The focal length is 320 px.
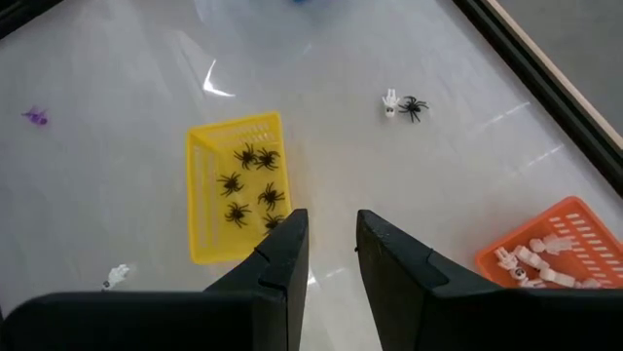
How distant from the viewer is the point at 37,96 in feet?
1.58

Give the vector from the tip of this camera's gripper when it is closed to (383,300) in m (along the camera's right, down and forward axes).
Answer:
(0.009, 0.014, -0.027)

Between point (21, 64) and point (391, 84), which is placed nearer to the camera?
point (391, 84)

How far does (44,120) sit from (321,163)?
1.395 ft

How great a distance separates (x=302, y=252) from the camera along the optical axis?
79 mm

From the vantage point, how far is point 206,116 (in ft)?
1.40

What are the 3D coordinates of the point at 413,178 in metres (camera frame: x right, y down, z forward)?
(0.121, 0.005, 0.366)

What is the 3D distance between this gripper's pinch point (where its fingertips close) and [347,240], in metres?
0.26

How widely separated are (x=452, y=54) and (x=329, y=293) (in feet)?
1.06

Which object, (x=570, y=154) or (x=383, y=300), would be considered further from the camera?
(x=570, y=154)

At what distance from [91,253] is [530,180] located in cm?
54.1

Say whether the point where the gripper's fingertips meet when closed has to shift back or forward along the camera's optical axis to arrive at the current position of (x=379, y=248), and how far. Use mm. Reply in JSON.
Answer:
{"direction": "back", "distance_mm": 26}

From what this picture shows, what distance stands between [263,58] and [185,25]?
0.450 feet

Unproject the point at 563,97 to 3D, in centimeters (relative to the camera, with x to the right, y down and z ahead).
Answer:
(28.4, -8.5, 34.9)

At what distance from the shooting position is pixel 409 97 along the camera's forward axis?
383 mm

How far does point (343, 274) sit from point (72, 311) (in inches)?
13.54

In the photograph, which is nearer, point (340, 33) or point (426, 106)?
point (426, 106)

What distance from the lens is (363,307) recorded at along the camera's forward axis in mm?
347

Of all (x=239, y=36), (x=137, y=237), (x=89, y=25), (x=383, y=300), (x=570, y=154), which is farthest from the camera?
(x=89, y=25)

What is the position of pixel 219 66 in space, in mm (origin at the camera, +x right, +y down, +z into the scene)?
(-124, -149, 438)

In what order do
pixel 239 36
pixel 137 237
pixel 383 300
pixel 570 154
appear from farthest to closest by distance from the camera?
pixel 239 36 → pixel 137 237 → pixel 570 154 → pixel 383 300

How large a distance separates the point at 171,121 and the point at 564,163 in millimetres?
479

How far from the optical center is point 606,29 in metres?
1.17

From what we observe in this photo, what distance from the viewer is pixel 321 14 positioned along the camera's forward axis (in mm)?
429

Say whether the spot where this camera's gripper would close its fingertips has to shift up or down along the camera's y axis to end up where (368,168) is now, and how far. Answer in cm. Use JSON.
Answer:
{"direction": "up", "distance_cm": 2.6}

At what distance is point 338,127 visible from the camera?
1.288ft

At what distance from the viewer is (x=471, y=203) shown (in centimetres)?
35.0
